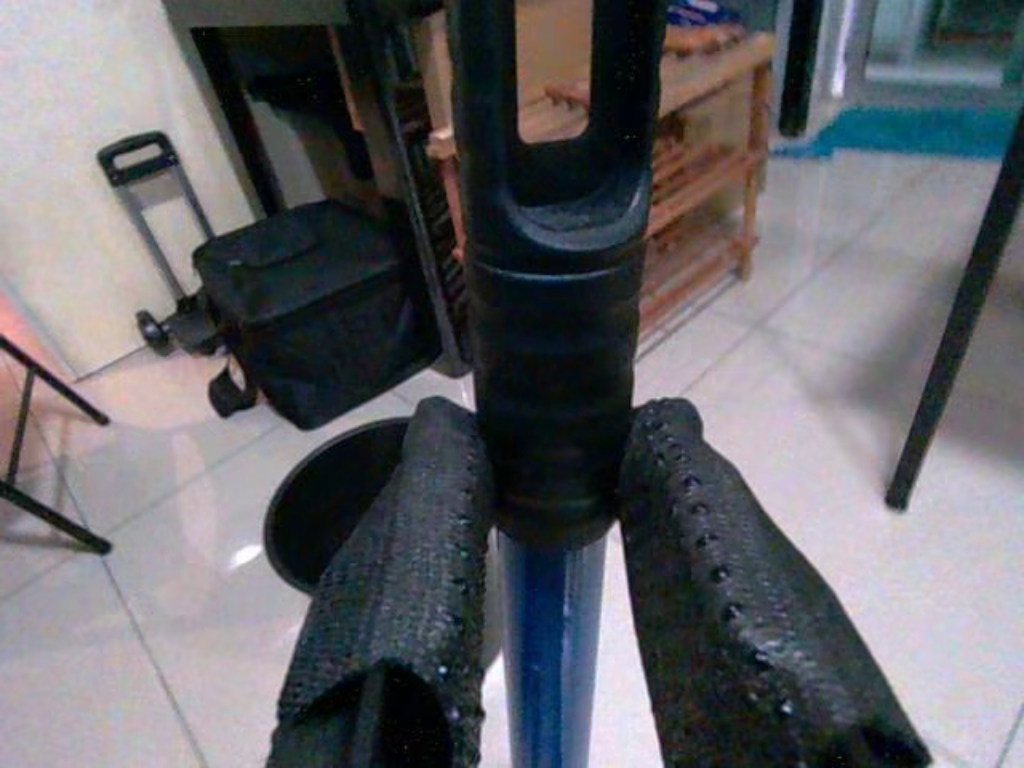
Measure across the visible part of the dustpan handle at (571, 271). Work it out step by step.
Physical size: about 2.1 cm
Endpoints: (467, 267), (641, 274)
Apparent size = sqrt((641 - 467)^2 + (274 - 267)^2) = 174 px
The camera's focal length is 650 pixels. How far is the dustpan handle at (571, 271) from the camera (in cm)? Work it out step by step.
Distance = focal length * physical size / apparent size = 650 * 2.1 / 174 = 7.8 cm
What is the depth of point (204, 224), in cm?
147.5
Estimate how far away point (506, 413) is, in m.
0.087
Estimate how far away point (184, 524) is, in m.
1.048
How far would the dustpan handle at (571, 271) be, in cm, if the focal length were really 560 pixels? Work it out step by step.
Distance = focal length * physical size / apparent size = 560 * 2.1 / 174 = 6.8 cm
